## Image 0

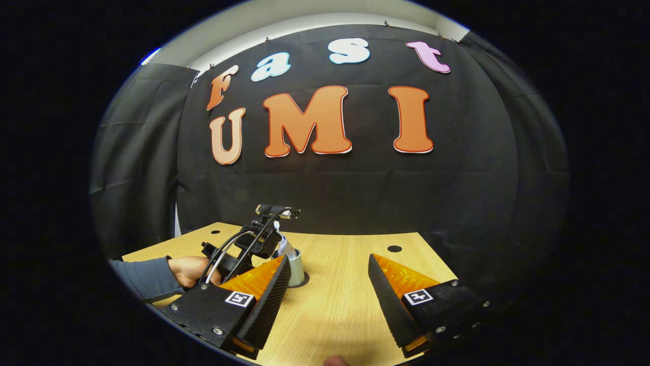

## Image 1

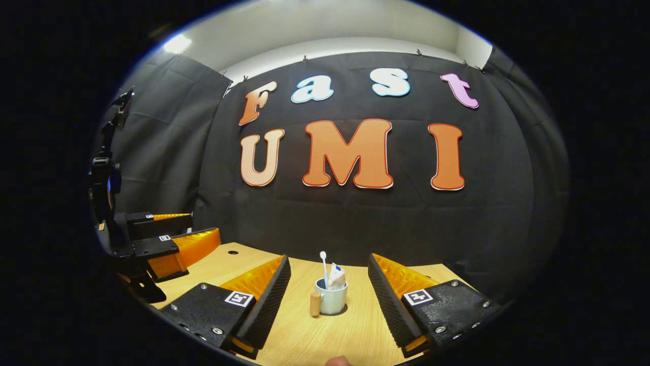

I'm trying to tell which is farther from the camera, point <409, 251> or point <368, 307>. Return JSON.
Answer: {"value": "point <409, 251>"}
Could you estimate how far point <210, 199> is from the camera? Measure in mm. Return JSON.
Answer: {"value_mm": 796}
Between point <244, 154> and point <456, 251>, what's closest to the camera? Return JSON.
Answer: {"value": "point <456, 251>"}
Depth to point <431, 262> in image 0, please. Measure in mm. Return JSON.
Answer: {"value_mm": 352}
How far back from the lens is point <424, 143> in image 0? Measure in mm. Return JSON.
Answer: {"value_mm": 503}
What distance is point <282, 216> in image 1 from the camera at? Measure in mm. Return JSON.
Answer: {"value_mm": 713}
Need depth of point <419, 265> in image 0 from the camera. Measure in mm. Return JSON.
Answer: {"value_mm": 355}
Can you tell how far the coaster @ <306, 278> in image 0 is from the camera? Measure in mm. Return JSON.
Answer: {"value_mm": 361}
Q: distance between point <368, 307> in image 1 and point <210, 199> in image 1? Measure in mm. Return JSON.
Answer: {"value_mm": 988}
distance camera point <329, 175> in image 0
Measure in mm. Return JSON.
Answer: {"value_mm": 615}
